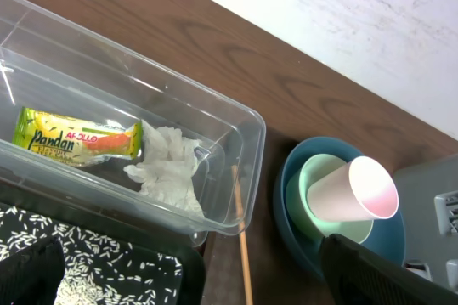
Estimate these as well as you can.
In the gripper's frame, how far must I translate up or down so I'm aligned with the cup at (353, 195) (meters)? Down 0.106 m
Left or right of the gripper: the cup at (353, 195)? Right
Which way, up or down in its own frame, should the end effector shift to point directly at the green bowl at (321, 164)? Down
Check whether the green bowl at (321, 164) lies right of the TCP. Yes
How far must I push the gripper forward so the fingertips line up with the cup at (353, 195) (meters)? 0.183 m
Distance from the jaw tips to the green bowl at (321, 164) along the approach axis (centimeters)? 25.4 cm
